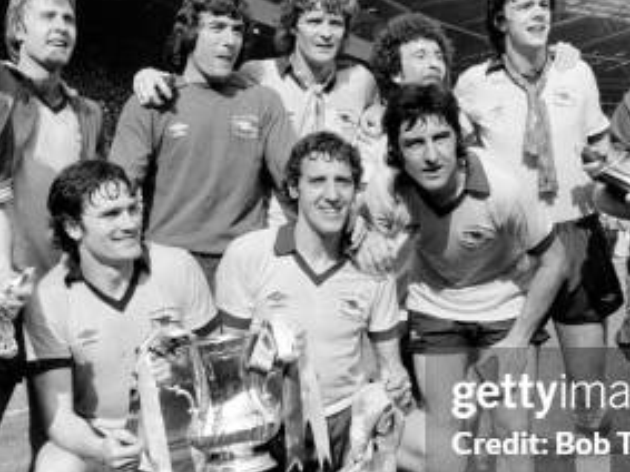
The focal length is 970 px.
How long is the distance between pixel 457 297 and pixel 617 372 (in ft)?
4.13

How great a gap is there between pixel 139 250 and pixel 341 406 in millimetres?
967

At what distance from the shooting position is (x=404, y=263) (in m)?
3.80

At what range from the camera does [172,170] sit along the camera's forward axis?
4.08m

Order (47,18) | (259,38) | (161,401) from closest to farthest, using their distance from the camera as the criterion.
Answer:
(161,401), (47,18), (259,38)

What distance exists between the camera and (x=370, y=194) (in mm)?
3732

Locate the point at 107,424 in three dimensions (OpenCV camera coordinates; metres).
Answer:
(-0.75, 0.68, 3.49)

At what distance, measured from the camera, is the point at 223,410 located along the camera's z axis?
127 inches

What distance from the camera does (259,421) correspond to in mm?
3253

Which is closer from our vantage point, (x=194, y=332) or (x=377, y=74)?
(x=194, y=332)

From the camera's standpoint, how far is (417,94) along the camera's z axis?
3.49 metres

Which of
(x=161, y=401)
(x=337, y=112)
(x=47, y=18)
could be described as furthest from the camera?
(x=337, y=112)

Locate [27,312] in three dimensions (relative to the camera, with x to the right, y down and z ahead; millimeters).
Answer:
(-1011, 271, 3402)

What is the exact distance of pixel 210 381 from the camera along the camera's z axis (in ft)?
10.6

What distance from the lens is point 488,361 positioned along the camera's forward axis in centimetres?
377

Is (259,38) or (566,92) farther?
(259,38)

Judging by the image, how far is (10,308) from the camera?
287 cm

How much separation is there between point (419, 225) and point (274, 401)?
915 mm

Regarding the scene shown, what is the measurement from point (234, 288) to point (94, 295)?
533 mm

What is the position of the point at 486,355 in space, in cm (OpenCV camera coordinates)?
(67, 46, 378)

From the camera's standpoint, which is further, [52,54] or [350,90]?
[350,90]

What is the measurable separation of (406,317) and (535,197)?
0.69 meters

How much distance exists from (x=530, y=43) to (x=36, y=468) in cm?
253
